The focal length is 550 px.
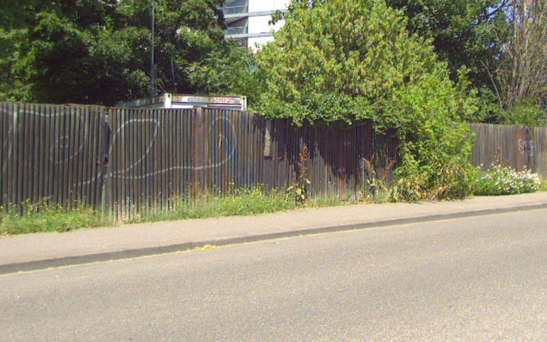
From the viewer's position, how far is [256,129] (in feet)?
38.9

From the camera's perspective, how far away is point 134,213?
1004cm

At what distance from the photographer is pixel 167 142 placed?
35.0ft

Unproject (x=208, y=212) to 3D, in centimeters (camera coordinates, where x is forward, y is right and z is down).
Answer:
(1057, -123, 76)

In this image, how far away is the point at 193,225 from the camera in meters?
9.36

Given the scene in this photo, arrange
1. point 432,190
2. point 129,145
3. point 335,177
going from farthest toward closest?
point 432,190 > point 335,177 > point 129,145

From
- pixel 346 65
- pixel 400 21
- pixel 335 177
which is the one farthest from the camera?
pixel 400 21

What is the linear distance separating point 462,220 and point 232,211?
14.6 feet

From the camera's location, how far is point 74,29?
26479 mm

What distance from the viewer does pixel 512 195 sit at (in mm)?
14705

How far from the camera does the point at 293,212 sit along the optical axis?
1089 cm

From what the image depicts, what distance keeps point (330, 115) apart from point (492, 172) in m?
6.21

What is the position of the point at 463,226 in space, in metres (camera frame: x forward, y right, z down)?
(9.87, 3.34, 0.93)

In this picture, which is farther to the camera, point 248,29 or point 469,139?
point 248,29

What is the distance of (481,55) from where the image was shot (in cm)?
2146

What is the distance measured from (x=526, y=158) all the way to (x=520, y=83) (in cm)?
293

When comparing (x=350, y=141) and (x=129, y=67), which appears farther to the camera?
(x=129, y=67)

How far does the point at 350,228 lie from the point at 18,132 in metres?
5.72

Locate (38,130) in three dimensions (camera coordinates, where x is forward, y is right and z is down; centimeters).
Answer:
(914, -390, -64)

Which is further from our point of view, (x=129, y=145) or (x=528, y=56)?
(x=528, y=56)

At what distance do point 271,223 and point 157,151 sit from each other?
8.67 ft

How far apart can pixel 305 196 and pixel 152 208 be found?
12.6ft

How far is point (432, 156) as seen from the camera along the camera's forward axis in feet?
48.2
